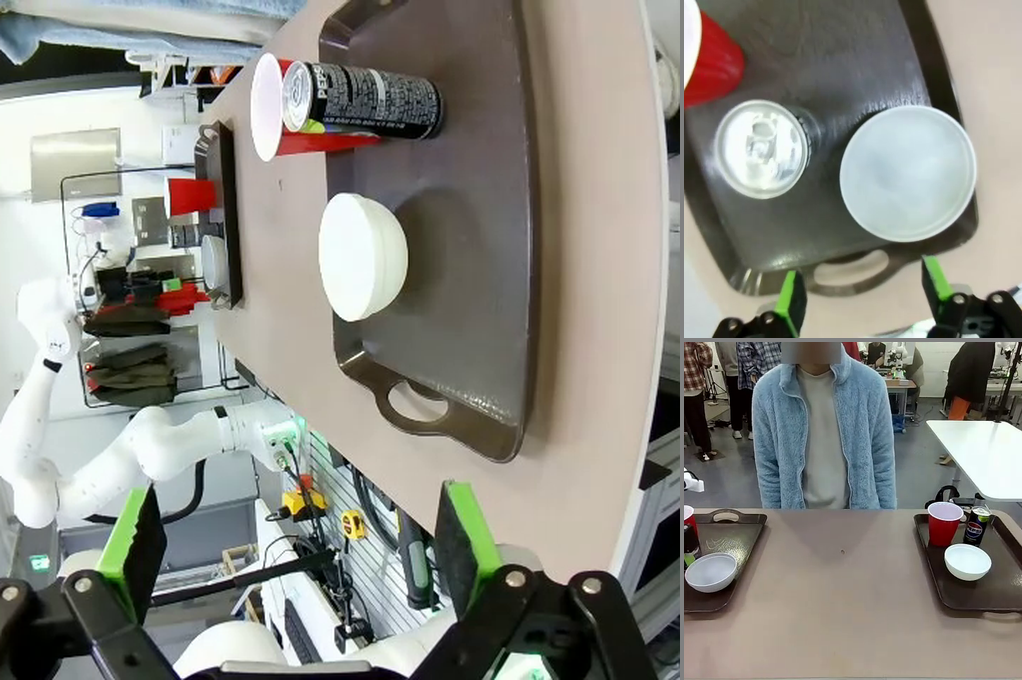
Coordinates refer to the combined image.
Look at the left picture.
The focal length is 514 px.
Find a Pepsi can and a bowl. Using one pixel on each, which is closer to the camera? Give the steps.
Pepsi can: at (363, 101), depth ≈ 32.5 cm
Bowl: at (363, 256), depth ≈ 40.7 cm
Comparison: 32.5 < 40.7
Closer to the camera: Pepsi can
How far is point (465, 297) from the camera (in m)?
0.376
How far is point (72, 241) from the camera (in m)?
4.048
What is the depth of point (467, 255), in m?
0.366
